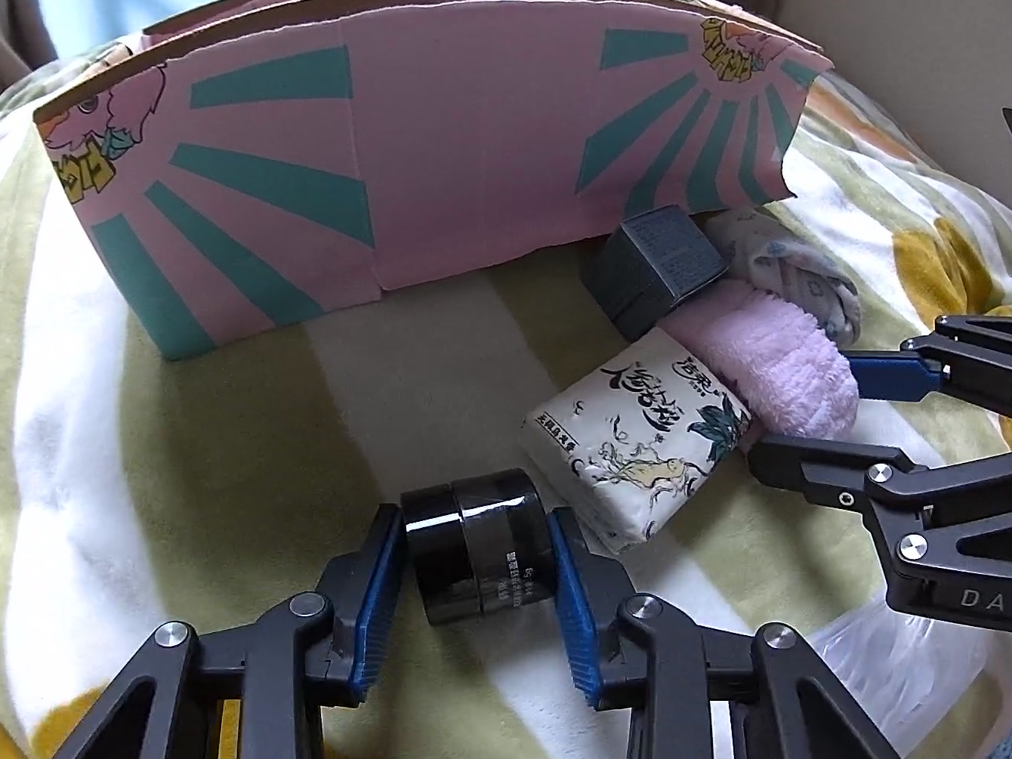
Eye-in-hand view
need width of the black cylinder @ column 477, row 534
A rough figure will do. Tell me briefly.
Measured across, the black cylinder @ column 477, row 534 comes to 3 cm.

